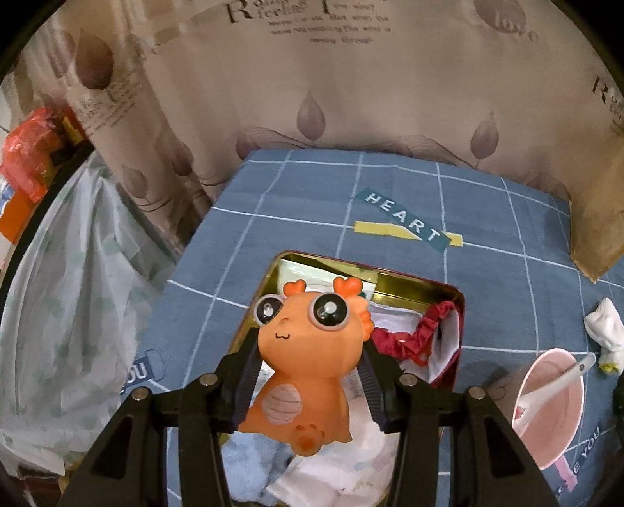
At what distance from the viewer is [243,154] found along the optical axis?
43.4 cm

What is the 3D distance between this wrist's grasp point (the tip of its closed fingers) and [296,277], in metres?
0.09

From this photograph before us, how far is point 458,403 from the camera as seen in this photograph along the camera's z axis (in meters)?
0.06

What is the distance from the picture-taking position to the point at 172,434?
0.18 metres

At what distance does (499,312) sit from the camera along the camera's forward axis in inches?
7.58

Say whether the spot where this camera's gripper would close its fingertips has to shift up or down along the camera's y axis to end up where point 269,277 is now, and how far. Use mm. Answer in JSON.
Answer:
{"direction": "up", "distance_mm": 27}

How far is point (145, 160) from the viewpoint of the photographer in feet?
1.25

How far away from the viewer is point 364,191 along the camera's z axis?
310mm

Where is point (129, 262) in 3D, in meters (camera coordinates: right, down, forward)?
(-0.458, -0.016, 0.492)

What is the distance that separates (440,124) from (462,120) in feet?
0.12

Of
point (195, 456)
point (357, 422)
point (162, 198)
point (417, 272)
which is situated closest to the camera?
point (195, 456)

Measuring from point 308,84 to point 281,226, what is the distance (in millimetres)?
219

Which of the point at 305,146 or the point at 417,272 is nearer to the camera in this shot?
the point at 417,272

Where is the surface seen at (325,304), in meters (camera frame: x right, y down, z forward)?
(0.007, 0.015, 0.101)

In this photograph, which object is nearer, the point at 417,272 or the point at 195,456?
the point at 195,456

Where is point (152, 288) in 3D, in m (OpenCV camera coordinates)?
(-0.433, 0.056, 0.565)

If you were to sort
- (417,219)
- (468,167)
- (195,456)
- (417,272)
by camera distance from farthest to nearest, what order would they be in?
(468,167)
(417,219)
(417,272)
(195,456)

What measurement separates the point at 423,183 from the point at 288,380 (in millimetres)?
318

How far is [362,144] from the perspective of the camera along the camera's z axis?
1.130ft

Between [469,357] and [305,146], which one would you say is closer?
[469,357]

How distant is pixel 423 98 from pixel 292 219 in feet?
0.85

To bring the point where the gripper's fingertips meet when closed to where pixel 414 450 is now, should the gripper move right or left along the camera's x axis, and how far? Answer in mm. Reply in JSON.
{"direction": "right", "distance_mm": 27}

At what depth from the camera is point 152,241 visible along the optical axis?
1.901ft

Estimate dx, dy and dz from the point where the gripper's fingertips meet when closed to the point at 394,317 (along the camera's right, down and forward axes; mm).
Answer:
(78, 9, 71)

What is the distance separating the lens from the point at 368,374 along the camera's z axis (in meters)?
0.09

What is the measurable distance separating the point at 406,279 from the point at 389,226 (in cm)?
10.4

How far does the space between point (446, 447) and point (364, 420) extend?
0.347 feet
